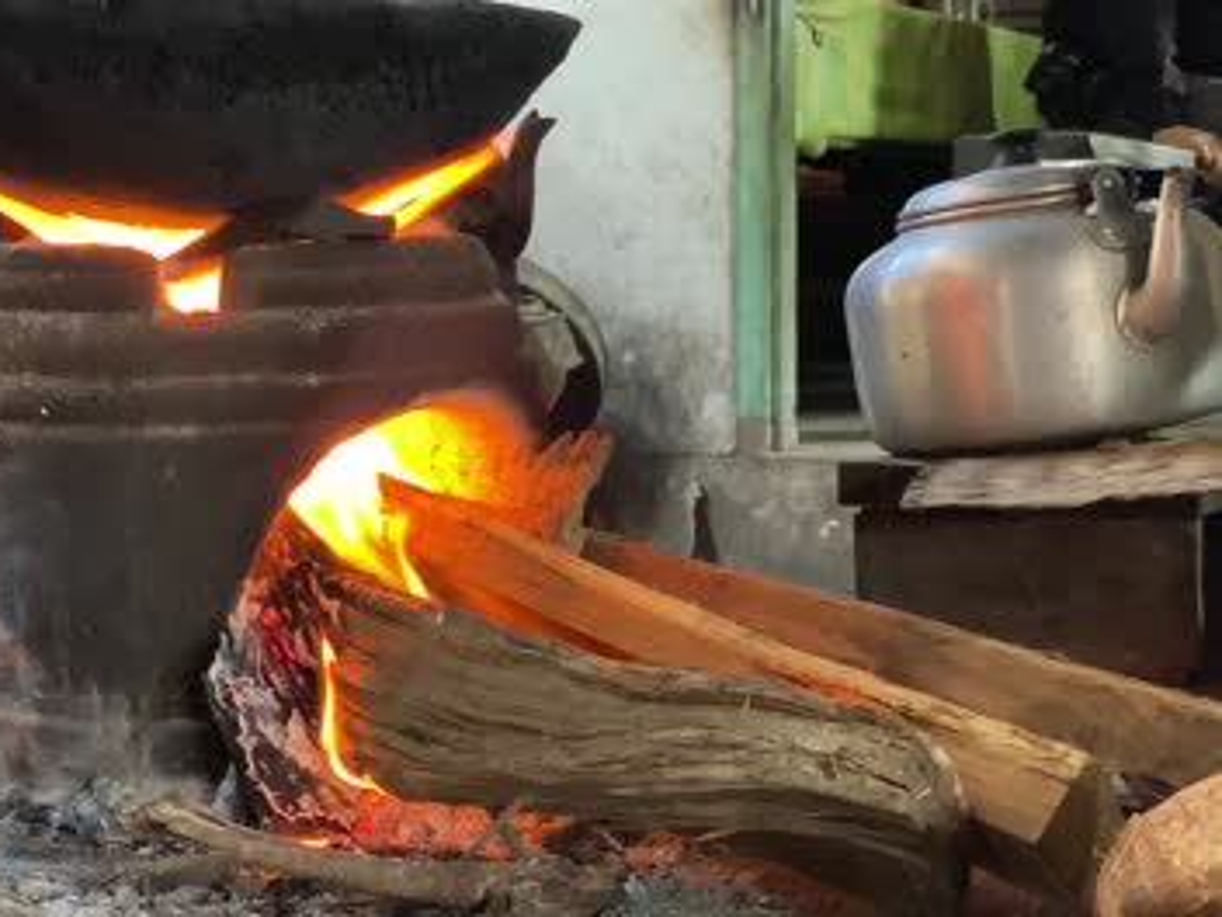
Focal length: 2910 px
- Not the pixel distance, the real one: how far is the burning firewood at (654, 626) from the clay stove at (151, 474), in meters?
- around 0.258 m
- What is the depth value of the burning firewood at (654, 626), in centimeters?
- around 135.6 cm
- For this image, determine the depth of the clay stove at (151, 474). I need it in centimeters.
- around 141.9 cm
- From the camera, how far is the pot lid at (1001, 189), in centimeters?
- around 145.7 cm
